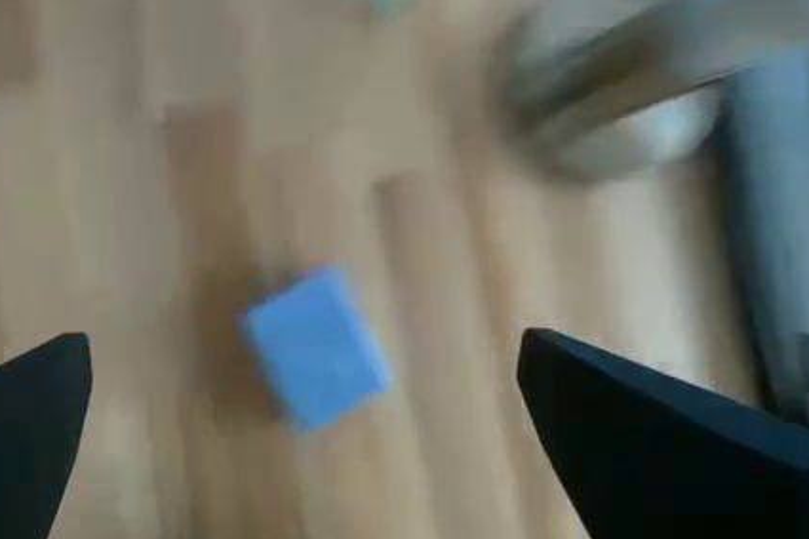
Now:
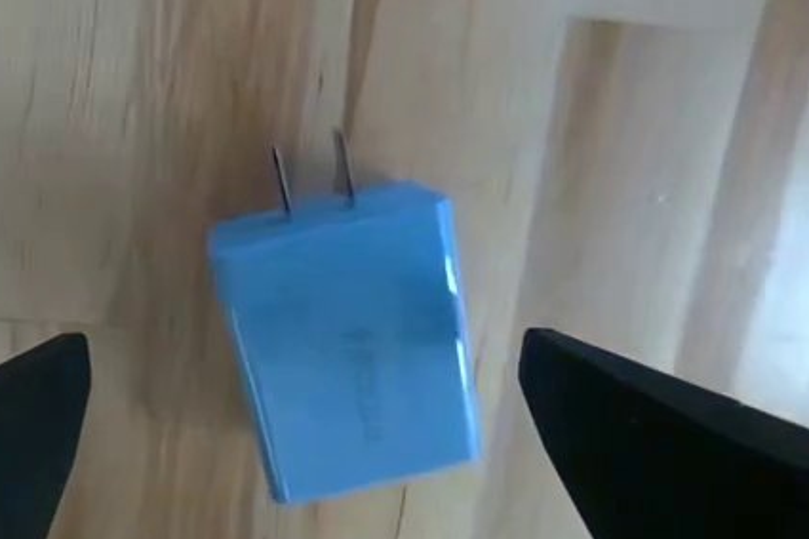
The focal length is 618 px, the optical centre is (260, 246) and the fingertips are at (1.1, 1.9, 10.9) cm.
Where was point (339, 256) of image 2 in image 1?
[299, 308]
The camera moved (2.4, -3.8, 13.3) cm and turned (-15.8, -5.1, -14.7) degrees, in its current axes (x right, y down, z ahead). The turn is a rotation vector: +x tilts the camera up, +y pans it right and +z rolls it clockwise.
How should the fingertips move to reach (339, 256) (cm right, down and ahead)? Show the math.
In image 1: (299, 308)
Lens distortion: small
Without the rotation = (299, 308) rotated by (15.8, 5.1, 14.7) degrees = (360, 153)
Parallax in y = 153 - 256 = -103 px
Pixels from centre = 153 - 246 = -93 px
Depth = (focal length · move down - pixels from centre · move ahead) / parallax = (618 · (-3.8) - (-93) · 13.3) / (-103) = (-2348.4 - (-1236.9)) / (-103) = -1111.5 / (-103) = 10.8 cm
Right of the camera = (x - centre x) · depth / focal length = (339 - 260) · 10.8 / 618 = 1.4 cm
Down from the camera = (y - centre y) · depth / focal length = (256 - 246) · 10.8 / 618 = 0.2 cm
From the fingertips = (right, down, depth) - fingertips = (1.4, 0.2, 10.8) - (1.1, 1.9, 10.9) = (0.3, -1.7, -0.1) cm
Between the fingers? maybe
